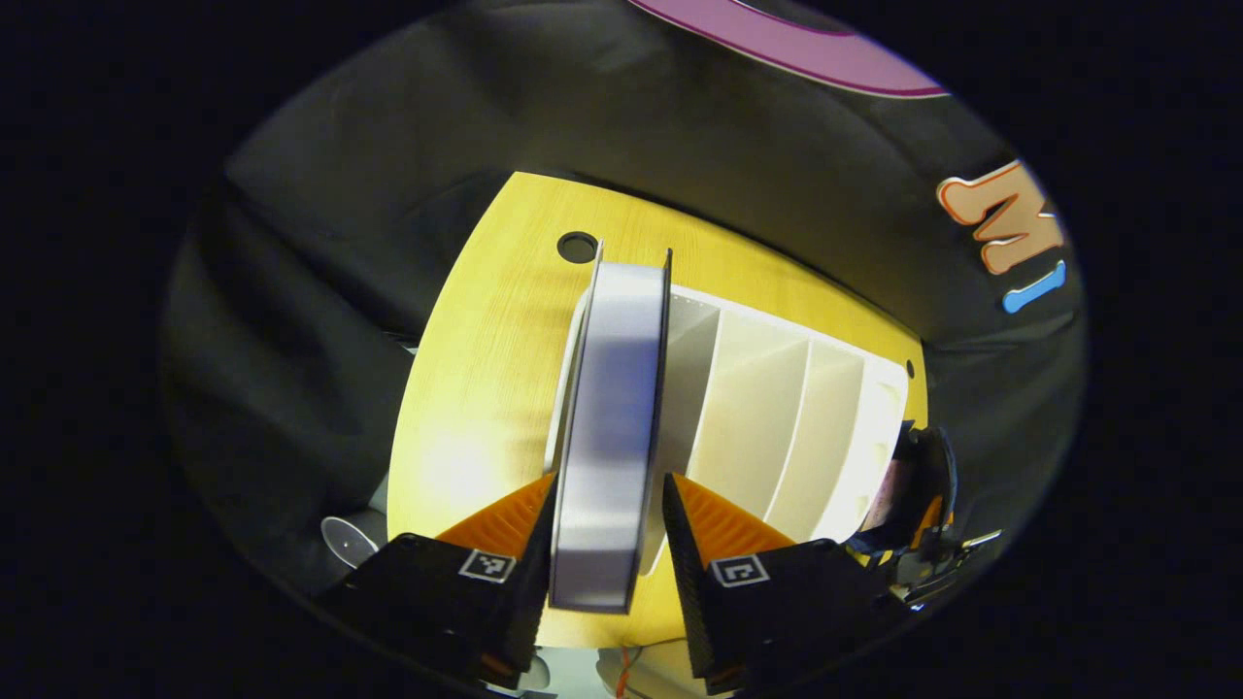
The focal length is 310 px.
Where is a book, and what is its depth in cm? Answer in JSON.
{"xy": [612, 408], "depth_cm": 12.7}
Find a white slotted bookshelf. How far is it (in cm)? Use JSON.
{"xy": [777, 416], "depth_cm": 21.5}
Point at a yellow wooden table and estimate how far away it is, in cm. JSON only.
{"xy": [485, 369], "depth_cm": 29.8}
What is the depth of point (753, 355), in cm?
24.9
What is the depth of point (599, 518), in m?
0.11
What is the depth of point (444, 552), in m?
0.06
